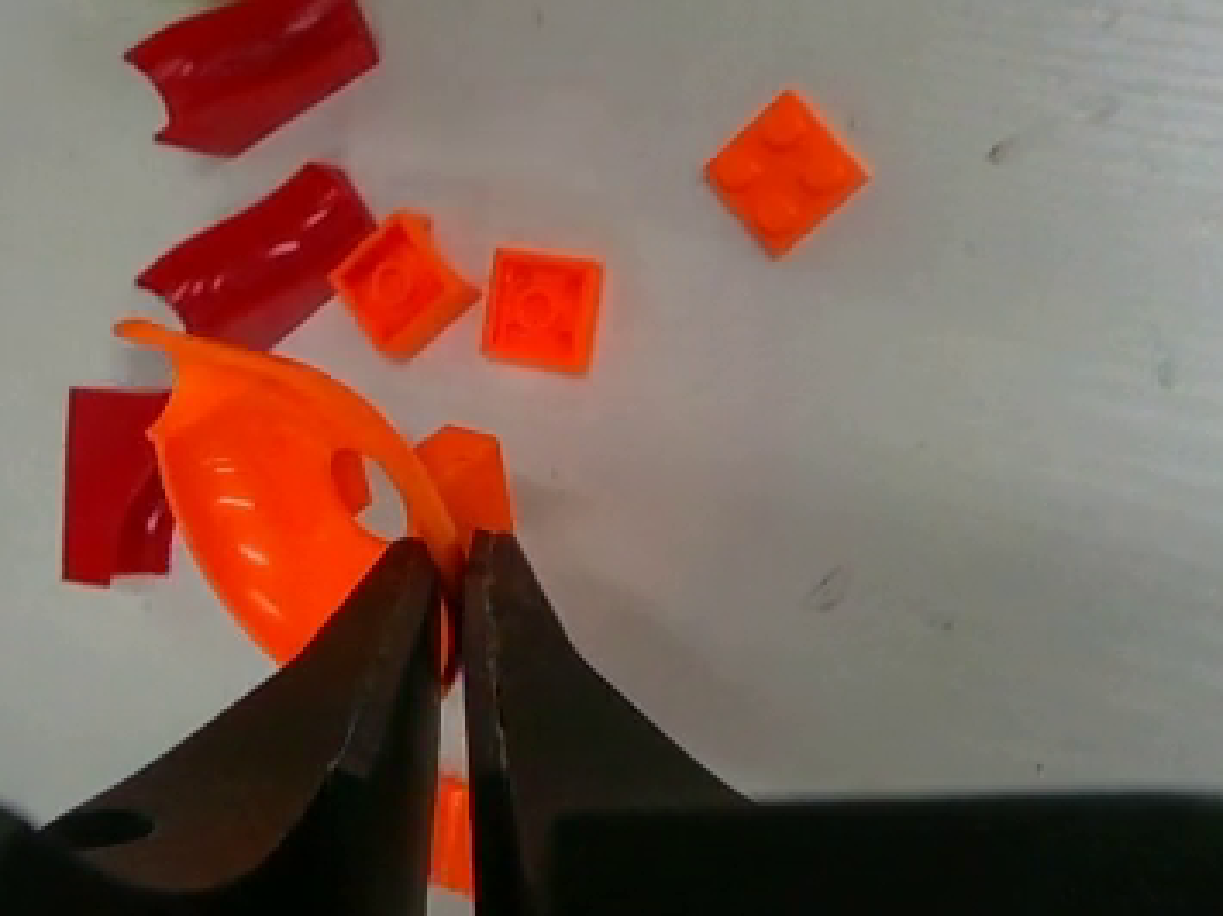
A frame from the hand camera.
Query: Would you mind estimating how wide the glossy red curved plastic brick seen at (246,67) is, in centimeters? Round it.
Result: 2 centimeters
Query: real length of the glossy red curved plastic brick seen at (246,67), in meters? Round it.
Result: 0.03 meters
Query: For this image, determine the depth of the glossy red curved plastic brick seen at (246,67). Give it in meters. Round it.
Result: 0.21 meters
